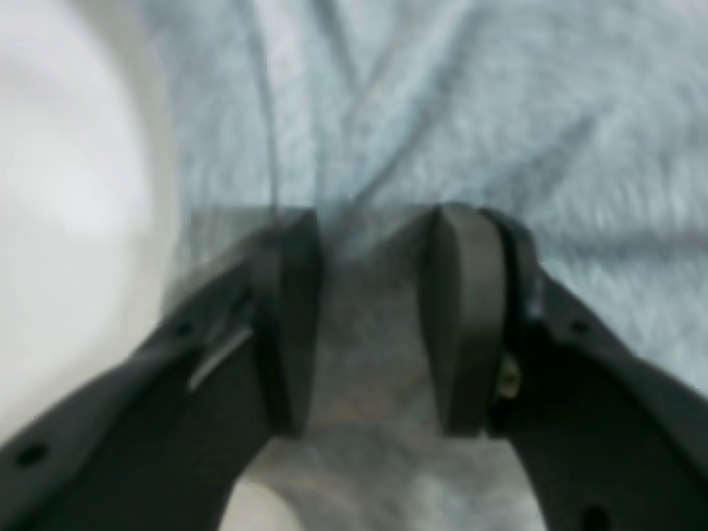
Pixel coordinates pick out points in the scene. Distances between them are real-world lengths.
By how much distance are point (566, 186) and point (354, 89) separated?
0.053 m

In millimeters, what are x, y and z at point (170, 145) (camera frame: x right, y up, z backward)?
(-43, 28, -129)

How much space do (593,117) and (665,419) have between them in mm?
81

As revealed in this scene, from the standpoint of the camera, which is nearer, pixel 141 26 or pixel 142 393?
pixel 142 393

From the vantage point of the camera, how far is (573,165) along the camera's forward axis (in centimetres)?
11.8

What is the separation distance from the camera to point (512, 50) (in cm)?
11.9

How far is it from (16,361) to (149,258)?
1.71 inches

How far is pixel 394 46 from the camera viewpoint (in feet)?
0.395

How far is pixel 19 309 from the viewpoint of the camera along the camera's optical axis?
5.38 inches

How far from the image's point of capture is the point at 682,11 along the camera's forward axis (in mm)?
116

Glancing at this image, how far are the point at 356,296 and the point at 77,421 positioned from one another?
6.6cm

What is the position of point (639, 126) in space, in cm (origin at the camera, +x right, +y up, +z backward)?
(6.6, 3.2, -11.9)

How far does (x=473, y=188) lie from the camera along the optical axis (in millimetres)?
117

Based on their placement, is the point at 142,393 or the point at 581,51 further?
the point at 581,51

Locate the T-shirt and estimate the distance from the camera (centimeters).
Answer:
(636, 63), 11.8 centimeters

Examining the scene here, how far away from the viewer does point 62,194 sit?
131 millimetres

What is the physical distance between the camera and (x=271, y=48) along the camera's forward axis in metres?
0.121
